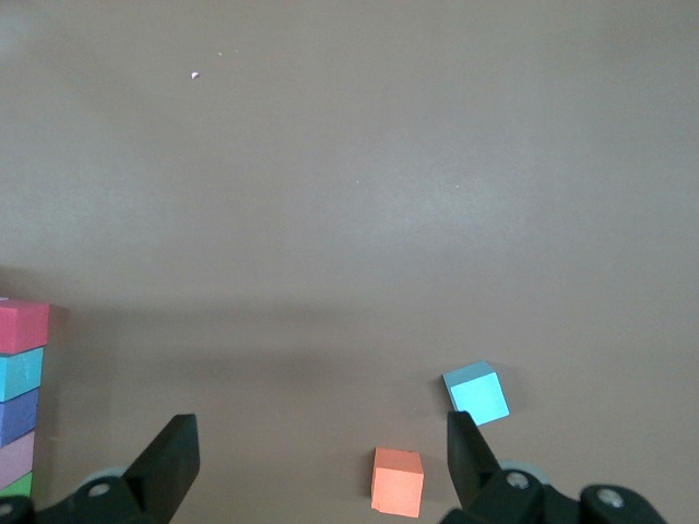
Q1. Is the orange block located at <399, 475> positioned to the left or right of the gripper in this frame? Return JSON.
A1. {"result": "right"}

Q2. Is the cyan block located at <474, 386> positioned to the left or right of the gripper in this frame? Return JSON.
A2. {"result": "right"}

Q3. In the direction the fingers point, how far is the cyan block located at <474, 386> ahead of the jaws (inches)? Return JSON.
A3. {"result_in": 14.0}

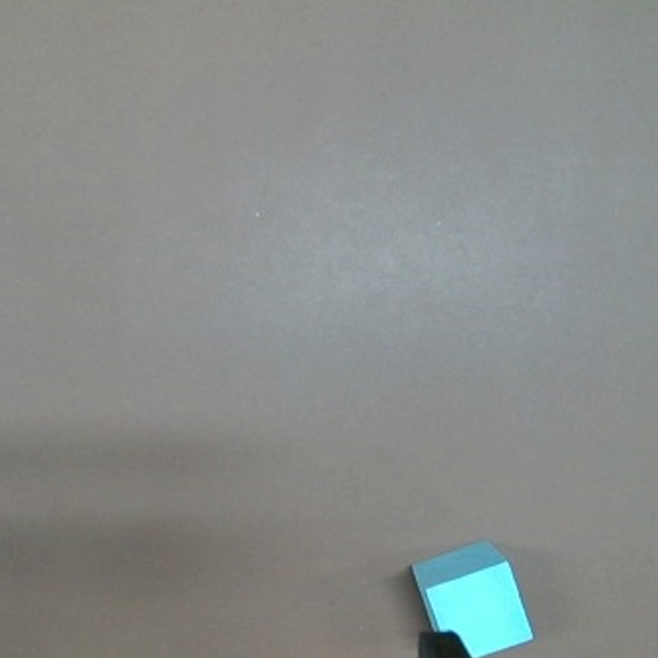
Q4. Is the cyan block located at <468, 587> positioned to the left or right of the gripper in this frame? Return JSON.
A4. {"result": "right"}

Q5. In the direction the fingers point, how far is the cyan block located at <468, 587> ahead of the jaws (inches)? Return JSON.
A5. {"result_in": 14.0}

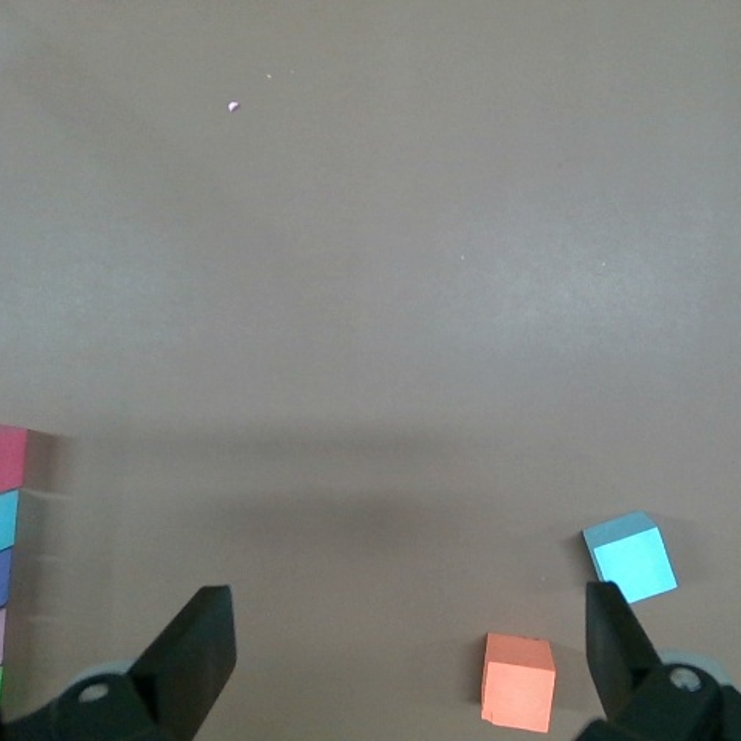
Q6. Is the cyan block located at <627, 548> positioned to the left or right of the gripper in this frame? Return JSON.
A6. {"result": "right"}

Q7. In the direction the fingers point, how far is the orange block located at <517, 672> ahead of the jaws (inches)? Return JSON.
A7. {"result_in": 14.0}

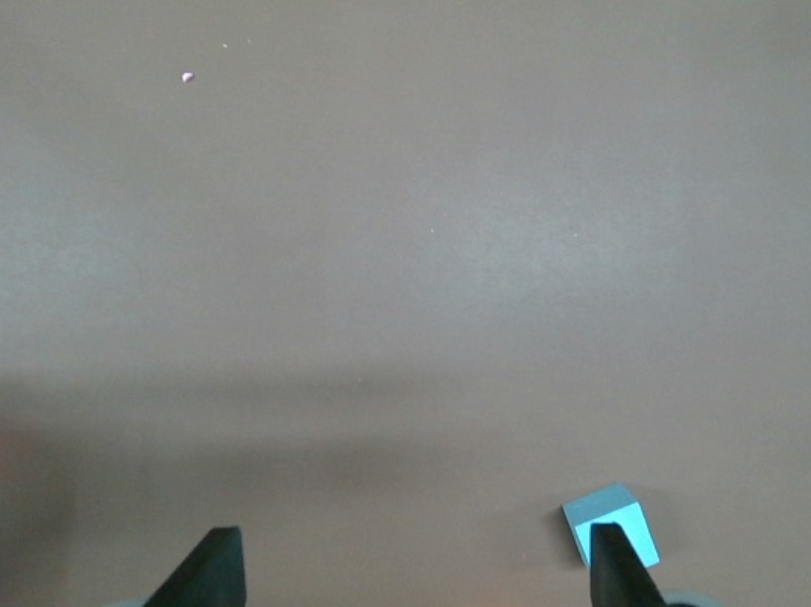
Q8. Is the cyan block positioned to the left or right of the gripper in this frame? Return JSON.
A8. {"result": "right"}

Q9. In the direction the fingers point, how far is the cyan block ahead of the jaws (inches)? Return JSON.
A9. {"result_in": 13.8}

